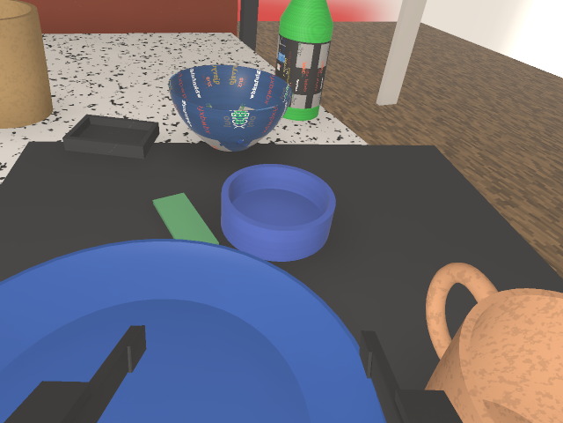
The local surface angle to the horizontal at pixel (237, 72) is 81 degrees.
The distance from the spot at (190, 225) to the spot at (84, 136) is 17 centimetres.
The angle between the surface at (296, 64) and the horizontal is 90 degrees.
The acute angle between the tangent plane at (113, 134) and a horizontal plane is 0 degrees.
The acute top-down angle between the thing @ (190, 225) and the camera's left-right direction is 58 degrees.
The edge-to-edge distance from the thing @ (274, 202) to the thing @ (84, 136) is 10 centimetres.
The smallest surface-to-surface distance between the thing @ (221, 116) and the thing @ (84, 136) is 3 centimetres.
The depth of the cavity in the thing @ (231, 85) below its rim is 5 centimetres.
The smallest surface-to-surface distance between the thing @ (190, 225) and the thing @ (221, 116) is 6 centimetres.
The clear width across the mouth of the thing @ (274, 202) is 7 centimetres.
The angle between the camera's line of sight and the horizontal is 37 degrees.
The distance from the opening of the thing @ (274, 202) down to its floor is 2 centimetres.
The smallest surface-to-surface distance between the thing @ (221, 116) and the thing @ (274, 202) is 4 centimetres.
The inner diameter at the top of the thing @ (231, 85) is 11 centimetres.
